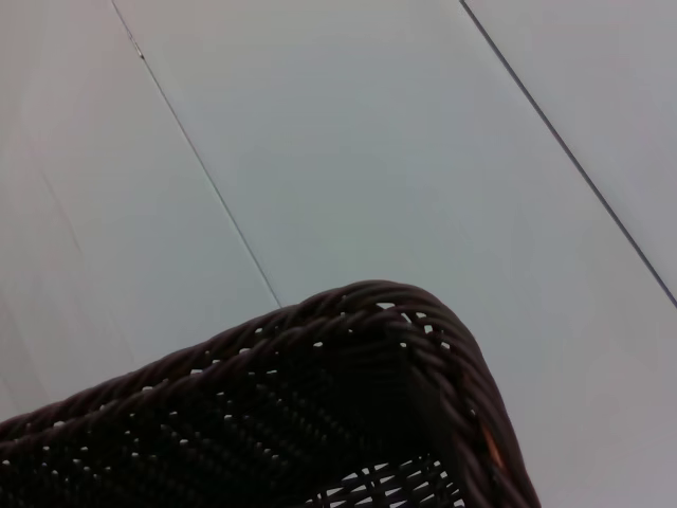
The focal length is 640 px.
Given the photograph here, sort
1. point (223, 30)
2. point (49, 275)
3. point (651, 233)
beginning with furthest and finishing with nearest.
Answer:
point (49, 275) → point (223, 30) → point (651, 233)

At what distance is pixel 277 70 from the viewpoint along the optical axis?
67.1cm

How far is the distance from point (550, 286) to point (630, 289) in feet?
0.20

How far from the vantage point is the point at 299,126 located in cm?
65.9

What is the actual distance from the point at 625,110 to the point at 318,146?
0.940ft

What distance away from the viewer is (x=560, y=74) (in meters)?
0.51

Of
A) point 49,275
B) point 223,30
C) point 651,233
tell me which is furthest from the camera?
point 49,275

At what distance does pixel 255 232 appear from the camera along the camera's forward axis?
70.7 cm

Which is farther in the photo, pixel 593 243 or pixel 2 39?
pixel 2 39

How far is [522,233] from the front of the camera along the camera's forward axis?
53.4cm

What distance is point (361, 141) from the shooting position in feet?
2.02

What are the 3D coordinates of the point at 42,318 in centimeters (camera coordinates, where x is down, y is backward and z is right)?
(9.5, -98.0, -45.9)

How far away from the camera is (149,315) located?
32.60 inches

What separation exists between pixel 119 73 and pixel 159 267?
256mm

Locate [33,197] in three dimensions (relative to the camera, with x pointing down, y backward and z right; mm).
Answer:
(-88, -975, -471)

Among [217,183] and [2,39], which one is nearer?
[217,183]

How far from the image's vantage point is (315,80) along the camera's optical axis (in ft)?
2.11

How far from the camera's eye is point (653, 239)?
486mm

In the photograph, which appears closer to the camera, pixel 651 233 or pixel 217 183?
pixel 651 233

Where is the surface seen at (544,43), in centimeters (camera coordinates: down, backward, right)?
(-16.9, -51.7, 15.9)

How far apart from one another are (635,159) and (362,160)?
241mm

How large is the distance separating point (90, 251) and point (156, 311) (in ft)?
0.51

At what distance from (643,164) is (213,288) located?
1.565ft
